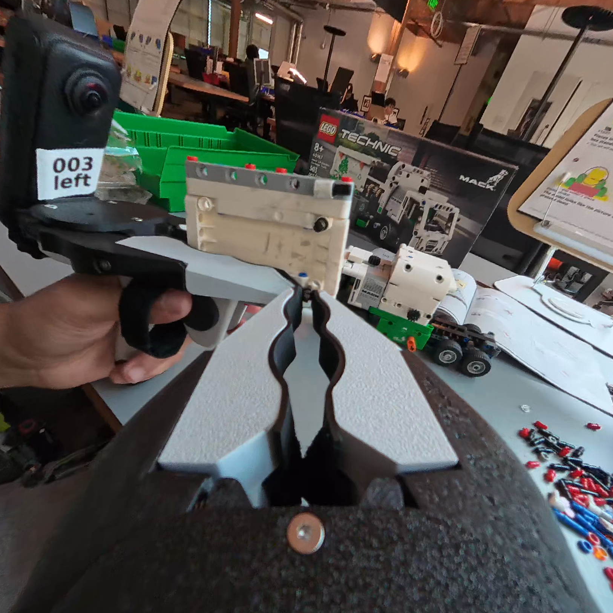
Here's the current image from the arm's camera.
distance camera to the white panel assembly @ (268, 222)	164 mm
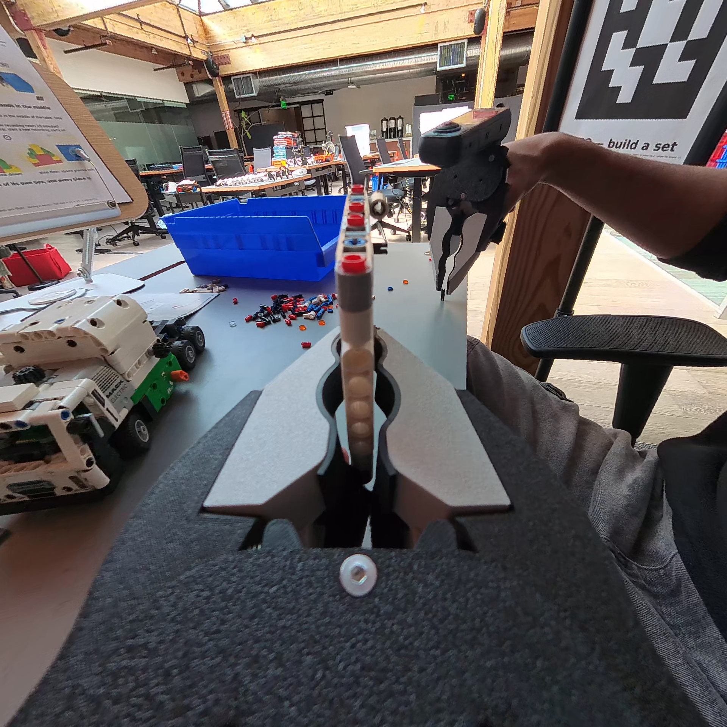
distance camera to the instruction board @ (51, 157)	431 mm
